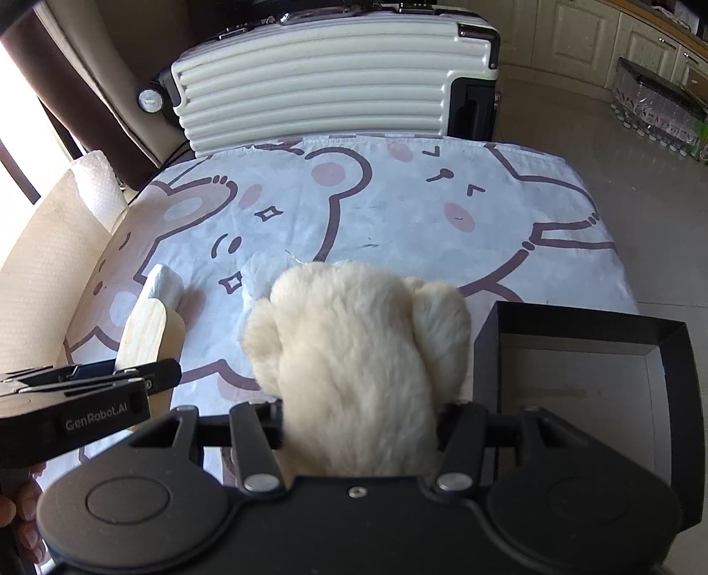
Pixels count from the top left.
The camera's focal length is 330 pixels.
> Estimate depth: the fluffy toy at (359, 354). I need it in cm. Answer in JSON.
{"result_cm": 9.6}
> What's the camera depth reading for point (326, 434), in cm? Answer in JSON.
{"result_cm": 8.7}
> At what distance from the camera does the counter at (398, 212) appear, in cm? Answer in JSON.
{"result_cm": 35.5}
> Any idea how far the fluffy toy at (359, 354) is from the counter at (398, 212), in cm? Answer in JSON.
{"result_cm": 28.8}
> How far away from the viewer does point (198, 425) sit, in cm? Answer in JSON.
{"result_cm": 8.0}
